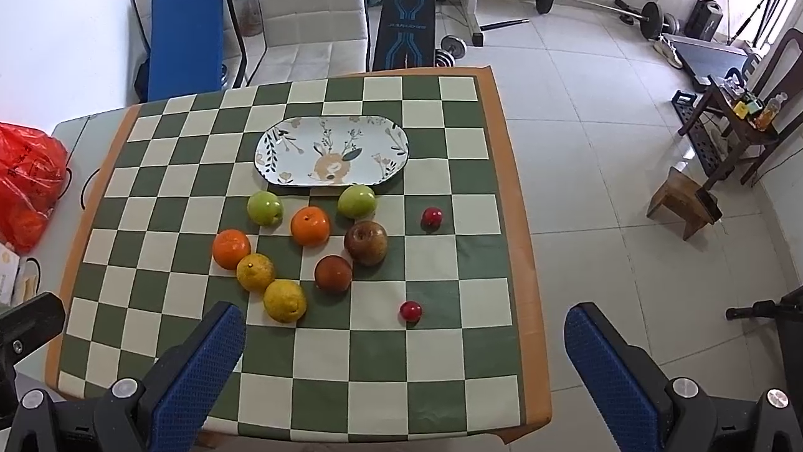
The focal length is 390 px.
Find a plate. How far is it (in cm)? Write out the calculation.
Location: (361, 149)
Edge pixels: (255, 152), (407, 149)
Apparent size = √((407 − 255)² + (152 − 149)²) = 152 px
Real size ≈ 26.8 cm
Distance = focal length × real size / apparent size = 390 × 26.8 / 152 = 68.8 cm
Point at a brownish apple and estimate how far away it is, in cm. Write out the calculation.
Location: (367, 237)
Edge pixels: (365, 221), (365, 265)
Apparent size = 265 − 221 = 44 px
Real size ≈ 6.2 cm
Distance = focal length × real size / apparent size = 390 × 6.2 / 44 = 55.0 cm
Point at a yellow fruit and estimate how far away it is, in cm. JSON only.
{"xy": [284, 301], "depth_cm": 47.7}
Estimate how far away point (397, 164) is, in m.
0.63
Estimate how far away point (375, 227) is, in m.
0.54
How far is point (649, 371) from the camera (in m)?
0.07
